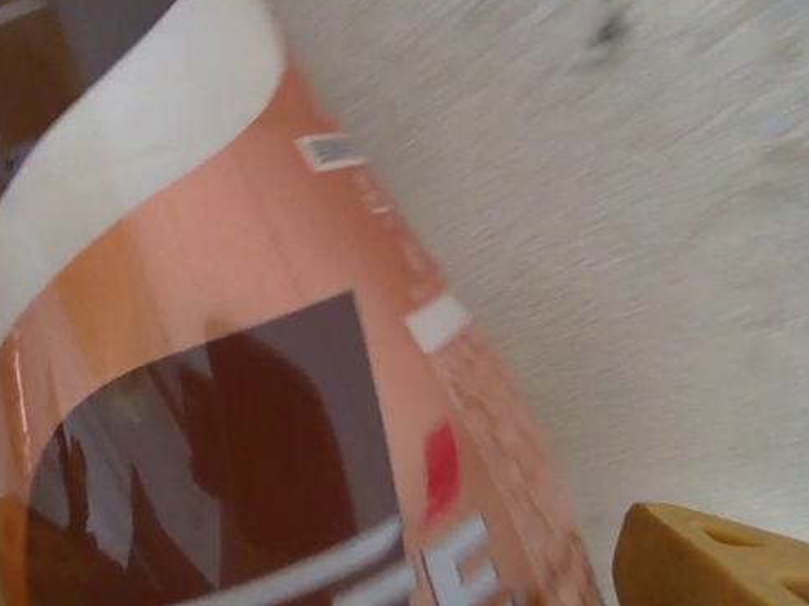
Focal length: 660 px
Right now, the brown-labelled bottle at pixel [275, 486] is 0.042 m from the gripper tips.
